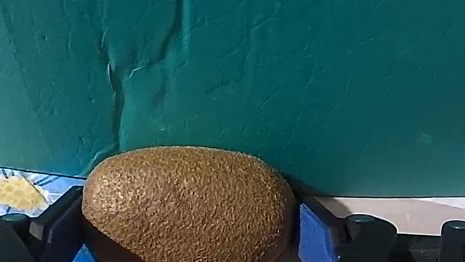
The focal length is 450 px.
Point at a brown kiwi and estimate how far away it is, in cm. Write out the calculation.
Pixel: (189, 215)
Endpoints: (82, 203), (293, 227)
Size in the image = √((293 − 82)² + (227 − 203)²) = 212 px
True size ≈ 6.3 cm
Distance from the camera = focal length × true size ÷ size in the image = 450 × 6.3 ÷ 212 = 13.4 cm
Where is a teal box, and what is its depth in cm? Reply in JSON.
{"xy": [240, 45], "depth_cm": 11.5}
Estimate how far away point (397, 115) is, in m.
0.129
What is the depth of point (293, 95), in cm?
12.7
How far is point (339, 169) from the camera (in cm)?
15.1
